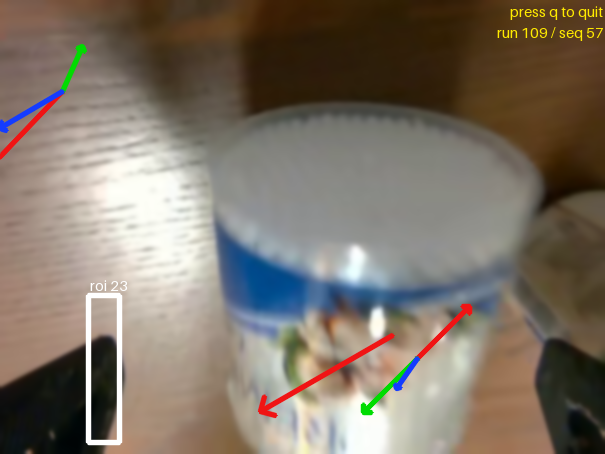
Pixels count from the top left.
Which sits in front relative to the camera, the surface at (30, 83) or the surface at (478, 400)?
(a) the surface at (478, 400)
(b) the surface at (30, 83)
(b)
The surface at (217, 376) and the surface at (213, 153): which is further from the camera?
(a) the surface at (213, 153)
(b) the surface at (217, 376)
(b)
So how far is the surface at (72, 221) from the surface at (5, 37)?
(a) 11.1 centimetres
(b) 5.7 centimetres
(b)
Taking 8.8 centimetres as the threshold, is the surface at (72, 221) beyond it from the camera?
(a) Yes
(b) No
(a)
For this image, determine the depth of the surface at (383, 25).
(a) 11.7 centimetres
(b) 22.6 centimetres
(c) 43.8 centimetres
(a)
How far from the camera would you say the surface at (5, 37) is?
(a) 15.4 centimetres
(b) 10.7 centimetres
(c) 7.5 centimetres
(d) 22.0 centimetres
(b)
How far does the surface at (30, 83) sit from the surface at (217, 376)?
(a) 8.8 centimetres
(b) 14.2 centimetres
(b)
